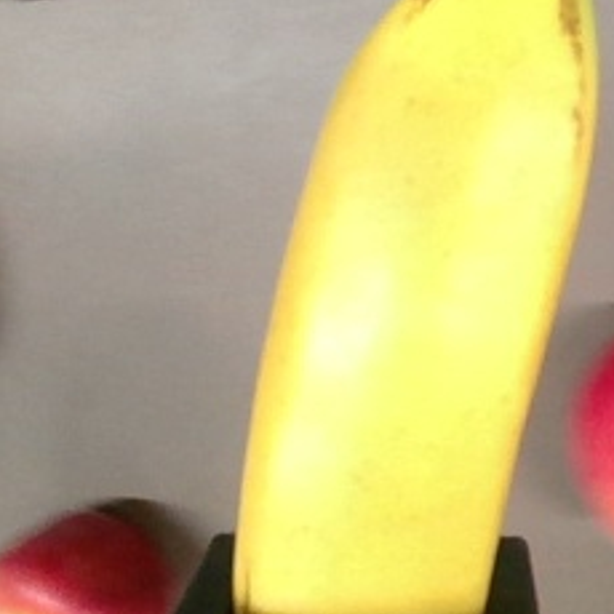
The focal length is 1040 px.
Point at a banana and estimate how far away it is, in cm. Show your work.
Location: (449, 172)
Edge pixels: (263, 361), (528, 412)
Span in pixels = √((528 − 263)² + (412 − 361)²) = 270 px
Physical span ≈ 3.4 cm
Depth = focal length × physical span ÷ span in pixels = 1040 × 3.4 ÷ 270 = 13.1 cm
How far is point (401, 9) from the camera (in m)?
0.13
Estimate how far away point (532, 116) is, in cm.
12.1
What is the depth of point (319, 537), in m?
0.13
